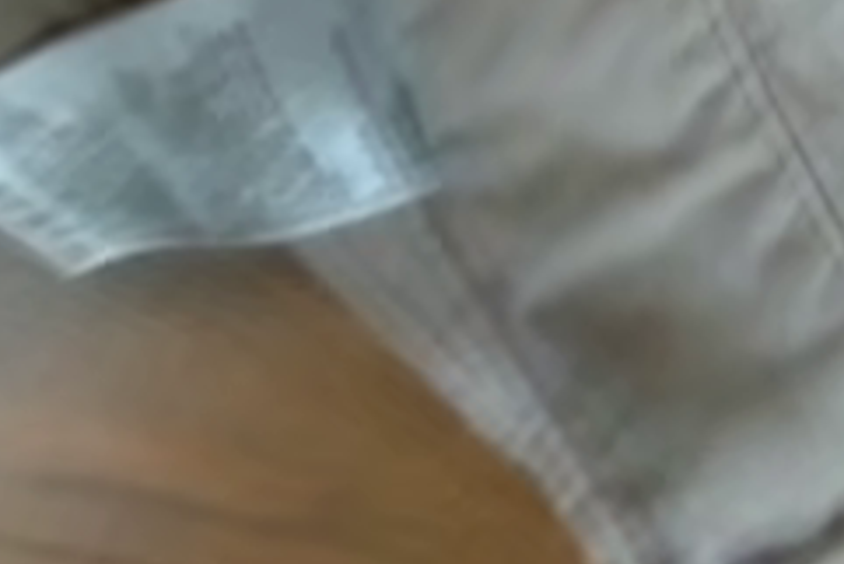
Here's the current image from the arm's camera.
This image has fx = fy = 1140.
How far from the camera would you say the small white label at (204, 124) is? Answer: ~16.2 centimeters
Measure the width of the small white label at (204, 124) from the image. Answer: ~3.7 centimeters
